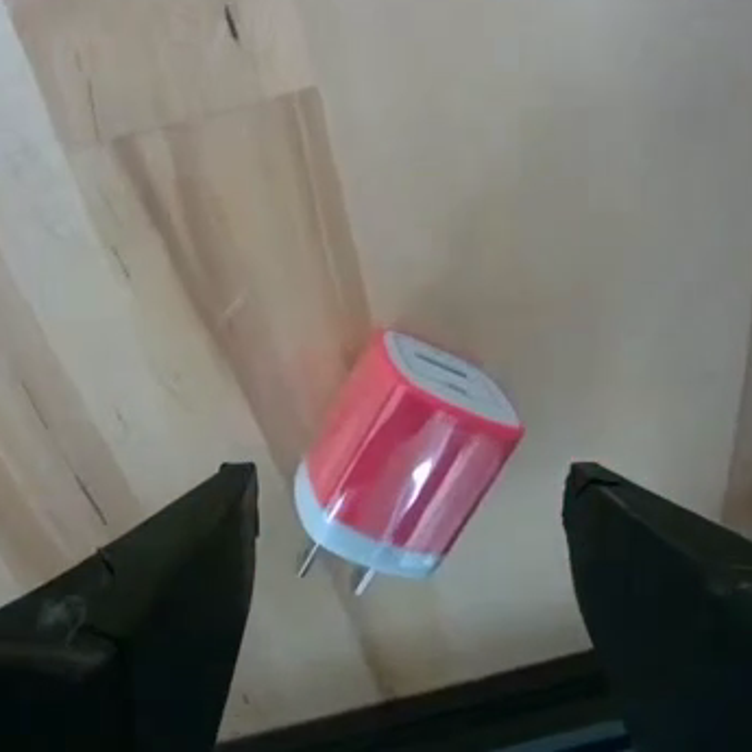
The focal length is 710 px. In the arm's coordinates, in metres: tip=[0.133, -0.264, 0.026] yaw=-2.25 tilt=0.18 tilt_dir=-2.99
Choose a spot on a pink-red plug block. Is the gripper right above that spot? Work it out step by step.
Pink-red plug block: at (408, 452)
Spot straight below the gripper: (401, 447)
Gap right in the image ≈ 0.001 m
Gap up in the image ≈ -0.002 m
Image right, in the arm's axes = (cos(yaw), sin(yaw)) = (cos(-2.25), sin(-2.25)) = (-0.628, -0.778)
Image up, in the arm's axes = (-sin(yaw), cos(yaw)) = (0.778, -0.628)
Move = gap right × image right + gap up × image up = 0.001 × (-0.628, -0.778) + (-0.002) × (0.778, -0.628) = (-0.002, 0.000) m
Goal = tip + move = (0.133, -0.264) + (-0.002, 0.000) = (0.131, -0.264) m
Distance to move = √((-0.002)² + 0.000²) = 0.002 m
Lined up (within 0.02 m)? 0.002 < 0.02, so yes
